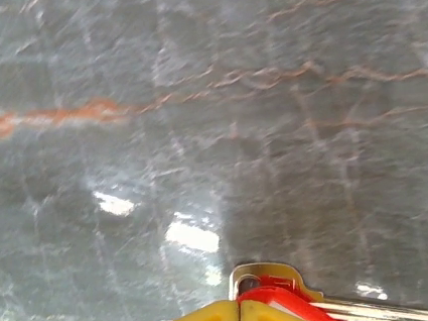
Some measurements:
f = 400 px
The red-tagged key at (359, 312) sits 3.2 centimeters from the gripper's fingertips.
